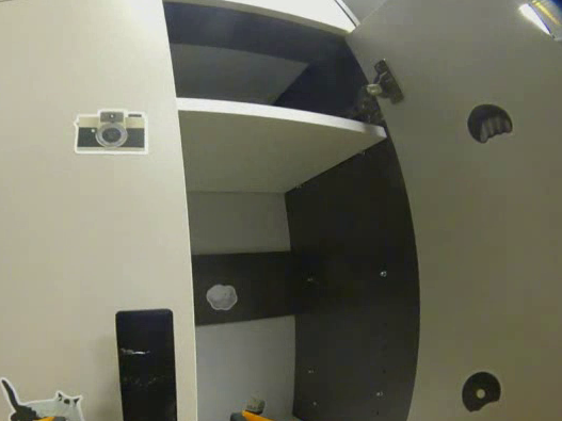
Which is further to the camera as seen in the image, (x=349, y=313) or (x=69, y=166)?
(x=349, y=313)

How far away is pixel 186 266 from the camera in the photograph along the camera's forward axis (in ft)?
0.669

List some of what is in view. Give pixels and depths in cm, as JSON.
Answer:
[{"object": "handle", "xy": [148, 405], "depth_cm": 13.9}]

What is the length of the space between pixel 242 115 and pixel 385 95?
6.89 inches

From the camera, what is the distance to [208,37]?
374mm

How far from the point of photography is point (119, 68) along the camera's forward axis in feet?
0.743

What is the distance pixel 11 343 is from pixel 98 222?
10.4cm

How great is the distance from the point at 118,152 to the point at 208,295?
344 millimetres

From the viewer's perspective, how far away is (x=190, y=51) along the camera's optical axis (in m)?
0.396

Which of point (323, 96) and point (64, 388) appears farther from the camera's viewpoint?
point (323, 96)

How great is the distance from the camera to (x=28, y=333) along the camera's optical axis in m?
0.145

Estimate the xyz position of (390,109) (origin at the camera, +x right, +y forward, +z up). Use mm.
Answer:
(133, 362, 129)

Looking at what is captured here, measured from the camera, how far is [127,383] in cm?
13.7

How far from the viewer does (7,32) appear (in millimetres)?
192

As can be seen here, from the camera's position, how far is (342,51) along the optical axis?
0.415 meters

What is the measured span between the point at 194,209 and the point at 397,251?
12.16 inches

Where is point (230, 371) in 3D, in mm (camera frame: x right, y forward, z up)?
(-64, 485, -288)

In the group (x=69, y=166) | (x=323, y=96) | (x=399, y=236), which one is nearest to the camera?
(x=69, y=166)
